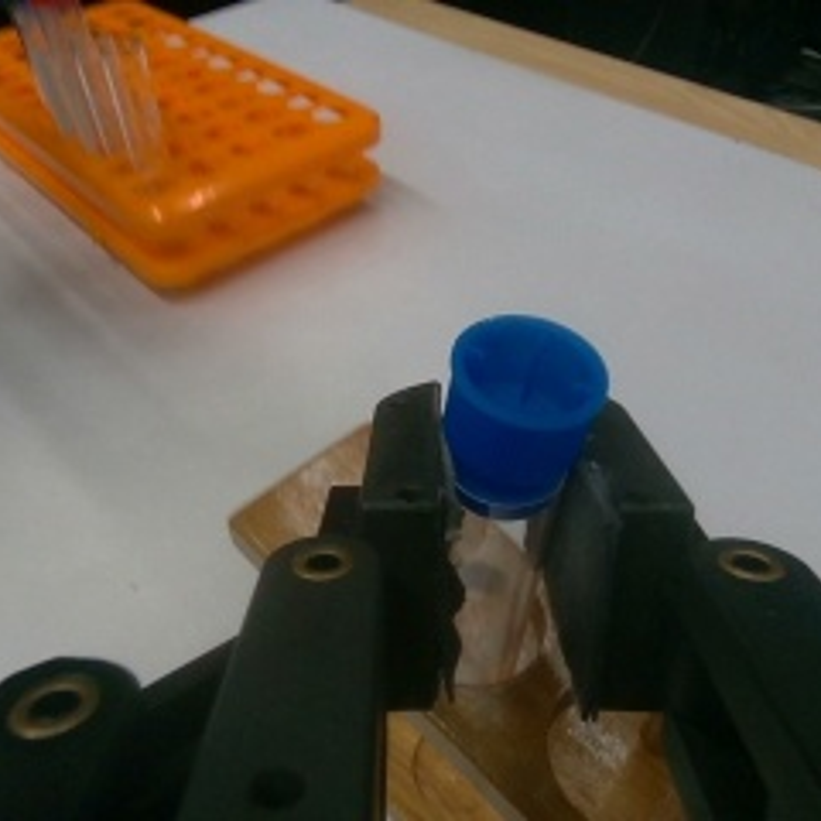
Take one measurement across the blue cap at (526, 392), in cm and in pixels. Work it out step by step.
Physical size ≈ 2.3 cm
Endpoints: (509, 519), (537, 319)
Apparent size = sqrt((537 - 509)^2 + (519 - 319)^2) = 202 px
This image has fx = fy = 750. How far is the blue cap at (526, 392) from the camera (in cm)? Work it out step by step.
Distance from the camera = focal length * physical size / apparent size = 750 * 2.3 / 202 = 8.5 cm
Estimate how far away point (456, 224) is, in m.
0.356
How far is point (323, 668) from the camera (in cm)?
5.7
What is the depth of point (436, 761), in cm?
16.7
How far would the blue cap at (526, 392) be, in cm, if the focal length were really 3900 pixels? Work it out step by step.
Distance from the camera = focal length * physical size / apparent size = 3900 * 2.3 / 202 = 44.4 cm
